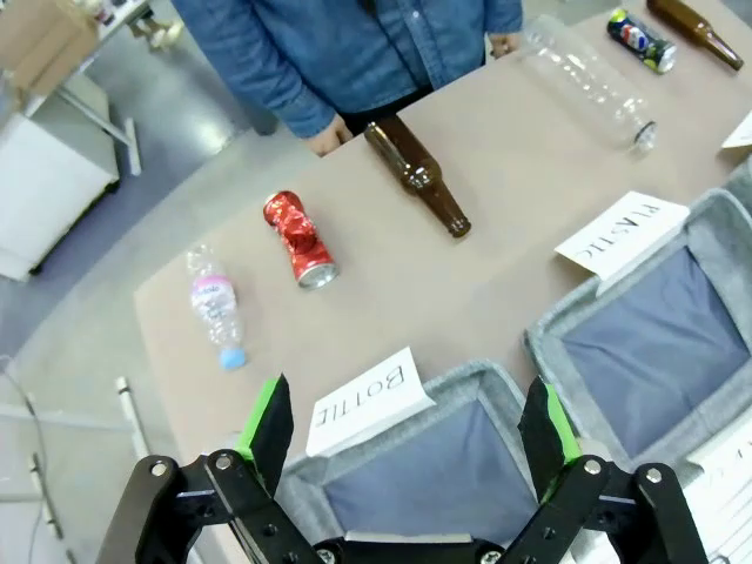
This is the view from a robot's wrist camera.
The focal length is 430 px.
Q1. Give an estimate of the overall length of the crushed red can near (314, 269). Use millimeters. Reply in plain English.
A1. At full length, the crushed red can near (314, 269) measures close to 131 mm.

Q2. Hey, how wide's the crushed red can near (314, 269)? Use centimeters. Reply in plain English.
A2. Measured across, the crushed red can near (314, 269) comes to 4.0 cm.

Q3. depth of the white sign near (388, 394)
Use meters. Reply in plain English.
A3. The z-distance from the camera to the white sign near (388, 394) is 0.404 m.

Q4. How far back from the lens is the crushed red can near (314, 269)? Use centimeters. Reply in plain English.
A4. The estimated depth of the crushed red can near (314, 269) from the camera is 49.3 cm.

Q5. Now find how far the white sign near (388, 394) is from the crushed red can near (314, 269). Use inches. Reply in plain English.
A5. The direct distance between the crushed red can near (314, 269) and the white sign near (388, 394) works out to 6.9 in.

